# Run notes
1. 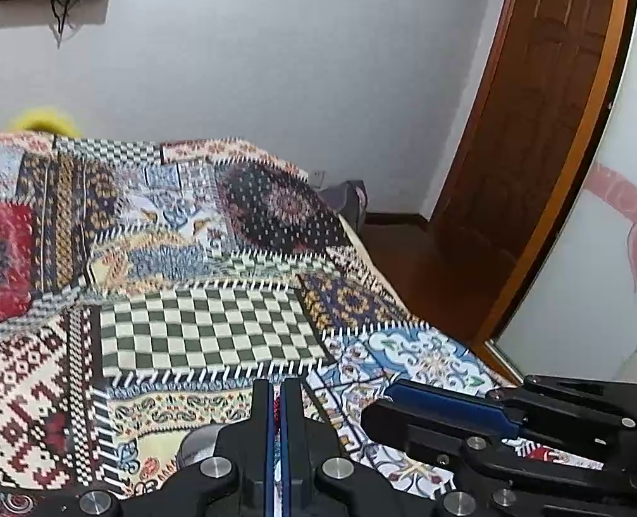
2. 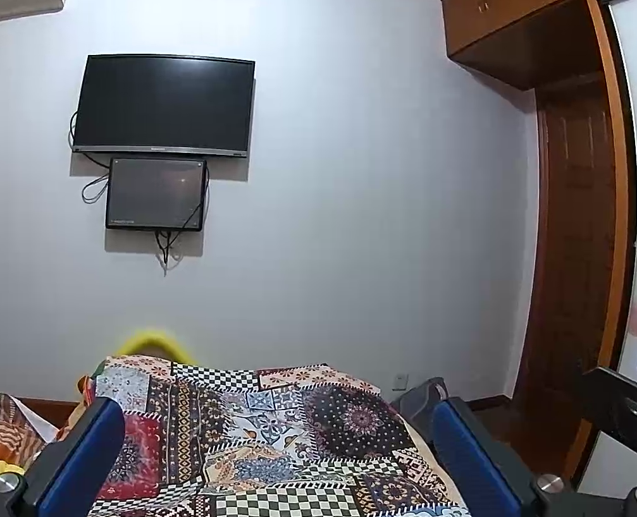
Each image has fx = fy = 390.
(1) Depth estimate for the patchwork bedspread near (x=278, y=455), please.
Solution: The z-distance from the camera to the patchwork bedspread near (x=278, y=455) is 0.68 m.
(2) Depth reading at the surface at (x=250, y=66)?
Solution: From the viewpoint of this photo, the surface at (x=250, y=66) is 1.51 m away.
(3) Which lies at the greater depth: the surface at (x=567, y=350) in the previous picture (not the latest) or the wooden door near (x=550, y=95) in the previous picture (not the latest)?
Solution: Between the surface at (x=567, y=350) in the previous picture (not the latest) and the wooden door near (x=550, y=95) in the previous picture (not the latest), the object deeper in the scene is the wooden door near (x=550, y=95) in the previous picture (not the latest).
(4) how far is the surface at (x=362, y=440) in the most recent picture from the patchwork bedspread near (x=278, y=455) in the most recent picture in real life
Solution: A straight line from the patchwork bedspread near (x=278, y=455) in the most recent picture to the surface at (x=362, y=440) in the most recent picture would be 0.24 m long.
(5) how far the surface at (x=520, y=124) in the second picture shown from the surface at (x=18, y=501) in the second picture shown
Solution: The surface at (x=520, y=124) in the second picture shown and the surface at (x=18, y=501) in the second picture shown are 2.63 m apart.
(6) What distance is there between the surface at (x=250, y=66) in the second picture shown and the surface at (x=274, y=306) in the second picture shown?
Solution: The distance of the surface at (x=250, y=66) in the second picture shown from the surface at (x=274, y=306) in the second picture shown is about 1.05 m.
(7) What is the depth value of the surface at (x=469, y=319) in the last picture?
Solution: From where the picture was taken, the surface at (x=469, y=319) in the last picture is about 2.05 m away.
